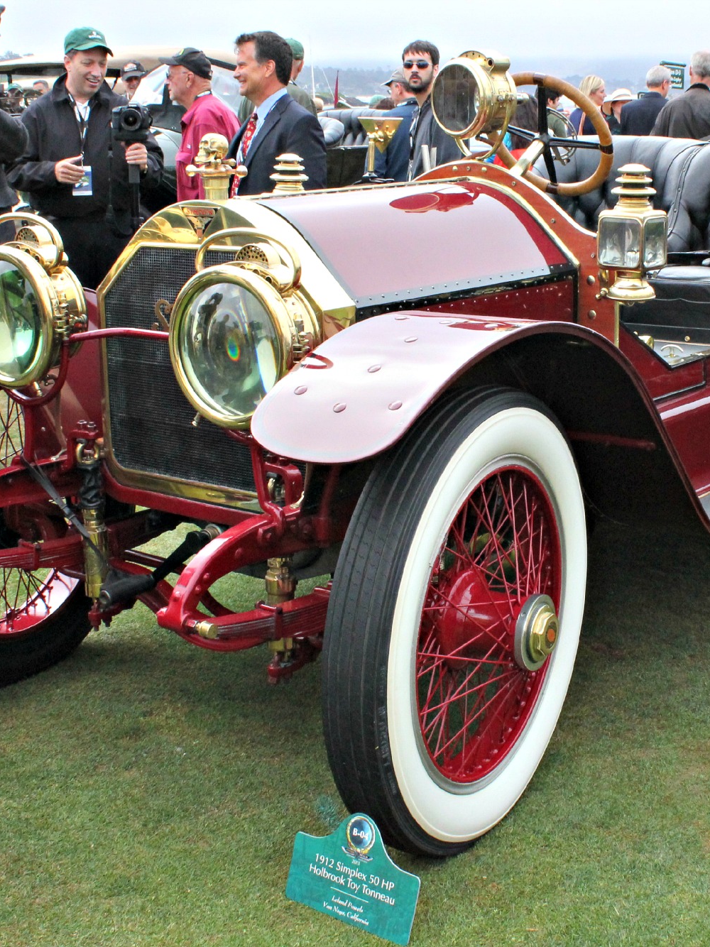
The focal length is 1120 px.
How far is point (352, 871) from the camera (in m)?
1.952
